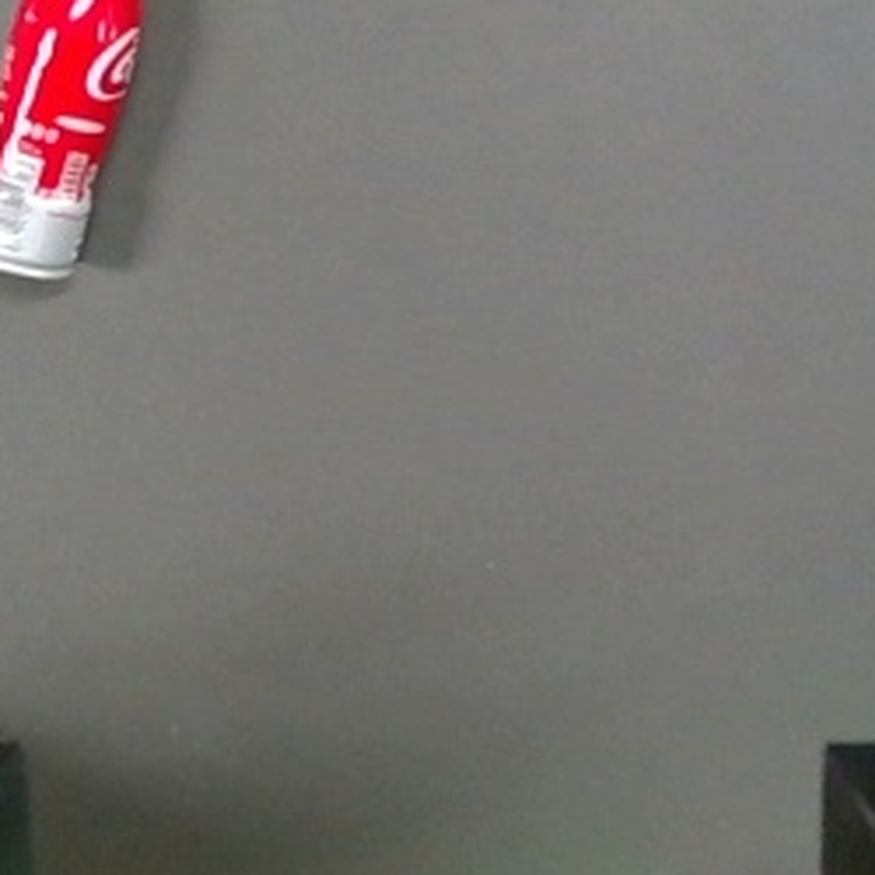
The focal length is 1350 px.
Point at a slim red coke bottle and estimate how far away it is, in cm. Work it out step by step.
Location: (71, 50)
Opposite edges: (7, 43), (128, 76)
Size in pixels = sqrt((128 - 7)^2 + (76 - 43)^2) = 125 px
Actual size: about 5.3 cm
Distance from the camera = focal length * actual size / size in pixels = 1350 * 5.3 / 125 = 57.2 cm
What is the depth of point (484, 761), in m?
0.680
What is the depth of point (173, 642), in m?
0.665
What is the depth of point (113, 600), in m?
0.660
